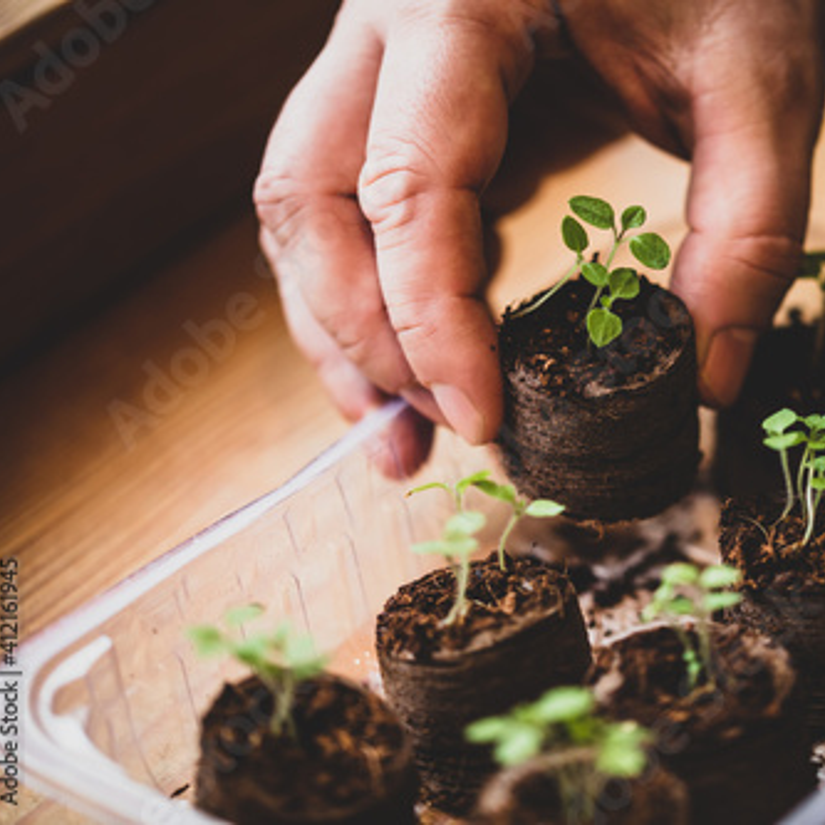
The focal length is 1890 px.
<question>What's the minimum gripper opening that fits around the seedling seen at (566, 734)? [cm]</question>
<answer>3 centimetres</answer>
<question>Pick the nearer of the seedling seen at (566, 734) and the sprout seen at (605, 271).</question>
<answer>the seedling</answer>
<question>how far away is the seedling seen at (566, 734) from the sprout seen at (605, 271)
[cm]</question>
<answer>11 centimetres</answer>
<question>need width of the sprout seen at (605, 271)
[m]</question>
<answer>0.02 metres</answer>
